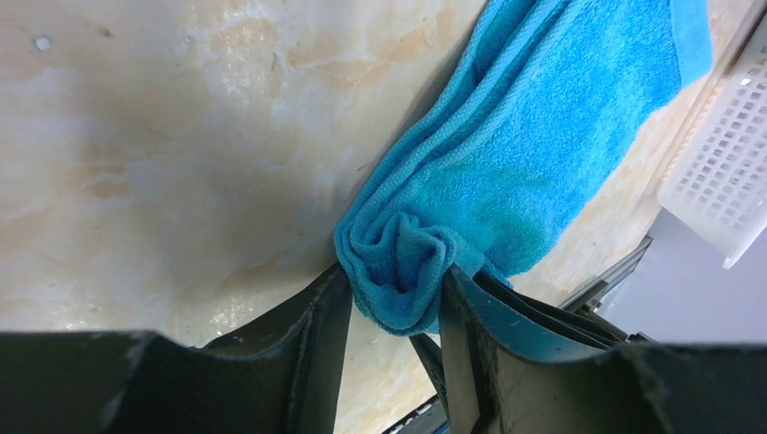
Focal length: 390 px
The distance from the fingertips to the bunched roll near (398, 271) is 0.008 metres.
